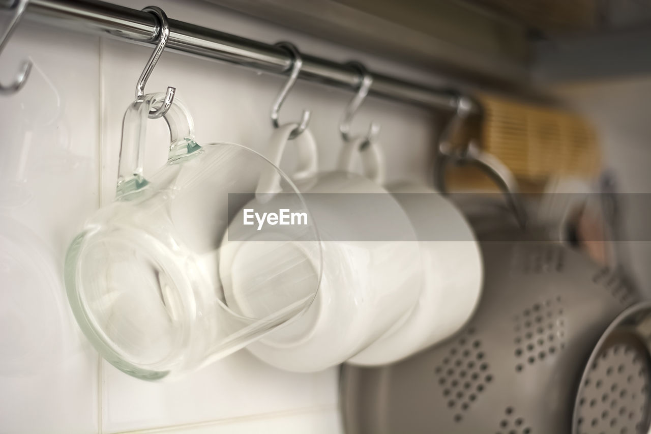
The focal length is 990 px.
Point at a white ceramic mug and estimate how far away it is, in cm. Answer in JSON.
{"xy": [347, 264], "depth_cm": 46.2}
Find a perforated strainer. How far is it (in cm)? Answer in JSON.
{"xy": [506, 354], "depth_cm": 53.5}
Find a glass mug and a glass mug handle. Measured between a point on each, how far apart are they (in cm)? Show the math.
Glass mug: pixel (178, 255), depth ≈ 40.8 cm
Glass mug handle: pixel (139, 135), depth ≈ 43.6 cm
Offset across the image ≈ 5.6 cm
Depth offset = 43.6 - 40.8 = 2.8 cm
Distance = √(offset across the image² + depth offset²) = √(5.6² + 2.8²) = 6.3 cm
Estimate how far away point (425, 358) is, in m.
0.554
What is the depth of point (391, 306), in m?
0.485
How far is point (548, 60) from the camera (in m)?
0.714
